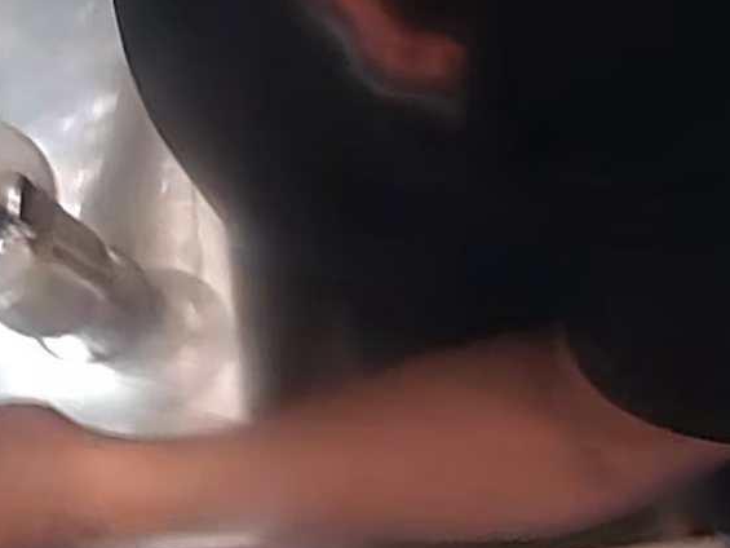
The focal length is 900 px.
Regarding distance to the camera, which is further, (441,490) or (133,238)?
(133,238)

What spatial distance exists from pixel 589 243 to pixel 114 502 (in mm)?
251

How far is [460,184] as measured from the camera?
473 mm

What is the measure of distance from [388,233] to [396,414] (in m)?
0.157

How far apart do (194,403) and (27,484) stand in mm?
168

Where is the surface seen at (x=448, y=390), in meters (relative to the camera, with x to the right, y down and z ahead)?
(0.030, 0.043, 0.340)

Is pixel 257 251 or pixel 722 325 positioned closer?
pixel 722 325

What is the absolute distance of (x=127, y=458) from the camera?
36.0cm

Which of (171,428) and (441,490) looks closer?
(441,490)

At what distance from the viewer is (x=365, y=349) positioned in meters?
0.474

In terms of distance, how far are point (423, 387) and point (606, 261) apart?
5.76 inches

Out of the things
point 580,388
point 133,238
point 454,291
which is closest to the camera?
point 580,388

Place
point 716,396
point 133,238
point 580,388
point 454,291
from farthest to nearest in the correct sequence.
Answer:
point 133,238, point 454,291, point 716,396, point 580,388

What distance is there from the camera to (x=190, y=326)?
21.06 inches

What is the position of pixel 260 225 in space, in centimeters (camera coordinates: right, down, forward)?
(-5.7, -2.7, 48.2)

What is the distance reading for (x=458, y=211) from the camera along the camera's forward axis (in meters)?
0.474

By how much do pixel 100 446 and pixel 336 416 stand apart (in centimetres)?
9.8

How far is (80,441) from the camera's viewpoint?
36.5cm

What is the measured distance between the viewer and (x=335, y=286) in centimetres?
47.8

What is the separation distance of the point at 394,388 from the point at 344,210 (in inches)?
6.24

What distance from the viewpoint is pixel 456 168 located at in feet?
1.555

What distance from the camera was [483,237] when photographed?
18.48 inches

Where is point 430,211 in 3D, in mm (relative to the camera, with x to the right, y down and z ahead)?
(34, -34, 477)
